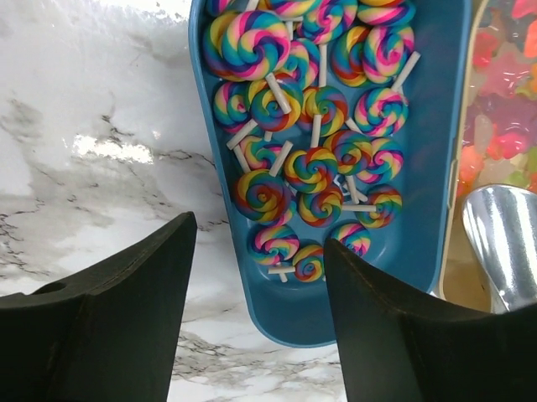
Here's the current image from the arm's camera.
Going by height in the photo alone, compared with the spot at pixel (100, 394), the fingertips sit higher.
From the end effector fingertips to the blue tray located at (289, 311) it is 67 millimetres.
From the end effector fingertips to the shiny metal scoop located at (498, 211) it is 131 millimetres.
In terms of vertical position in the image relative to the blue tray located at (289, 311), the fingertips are further up.
